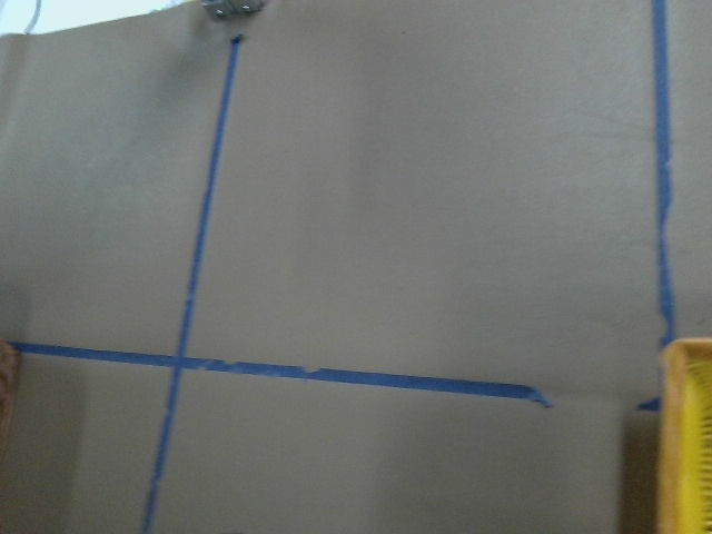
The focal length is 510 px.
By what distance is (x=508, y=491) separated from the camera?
0.366 m

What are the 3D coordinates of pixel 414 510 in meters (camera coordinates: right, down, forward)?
(0.042, 0.182, 0.382)

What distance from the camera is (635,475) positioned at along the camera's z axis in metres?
0.345

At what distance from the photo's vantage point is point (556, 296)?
1.281 ft

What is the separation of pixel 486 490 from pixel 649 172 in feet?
0.878

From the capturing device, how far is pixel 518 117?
1.434 feet

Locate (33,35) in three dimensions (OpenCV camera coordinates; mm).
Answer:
(-426, -304, 674)

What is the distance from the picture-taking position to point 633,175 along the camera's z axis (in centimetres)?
39.6

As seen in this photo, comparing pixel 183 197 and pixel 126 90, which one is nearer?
pixel 183 197

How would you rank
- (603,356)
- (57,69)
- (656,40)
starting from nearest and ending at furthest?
(603,356)
(656,40)
(57,69)

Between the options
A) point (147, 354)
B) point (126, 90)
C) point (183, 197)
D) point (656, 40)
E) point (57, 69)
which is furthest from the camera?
point (57, 69)

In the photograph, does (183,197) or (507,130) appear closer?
(507,130)

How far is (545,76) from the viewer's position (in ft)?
1.440

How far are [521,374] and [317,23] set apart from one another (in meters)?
0.397

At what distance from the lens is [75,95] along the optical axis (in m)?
0.617

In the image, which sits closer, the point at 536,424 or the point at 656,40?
the point at 536,424

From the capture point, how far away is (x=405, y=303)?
0.425 m

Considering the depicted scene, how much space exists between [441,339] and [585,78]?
0.816ft

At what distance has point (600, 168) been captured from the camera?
0.405 meters

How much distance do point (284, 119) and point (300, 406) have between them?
277 mm

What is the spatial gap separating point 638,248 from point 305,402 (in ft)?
0.938

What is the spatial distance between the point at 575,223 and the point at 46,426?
20.58 inches

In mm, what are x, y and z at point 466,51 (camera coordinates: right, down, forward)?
(100, -195, 469)
